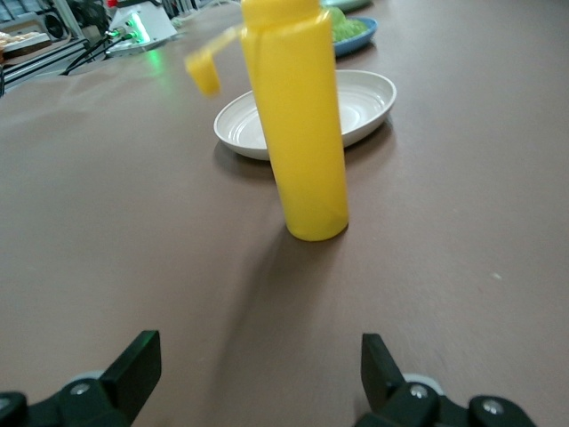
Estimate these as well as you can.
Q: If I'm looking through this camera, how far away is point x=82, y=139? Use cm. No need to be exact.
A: 51 cm, roughly.
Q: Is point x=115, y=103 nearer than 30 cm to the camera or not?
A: No.
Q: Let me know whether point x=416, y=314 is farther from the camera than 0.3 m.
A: No.
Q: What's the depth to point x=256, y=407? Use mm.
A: Around 161 mm.
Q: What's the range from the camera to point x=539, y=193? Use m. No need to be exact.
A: 0.23 m.
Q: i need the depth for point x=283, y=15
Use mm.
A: Roughly 154 mm.
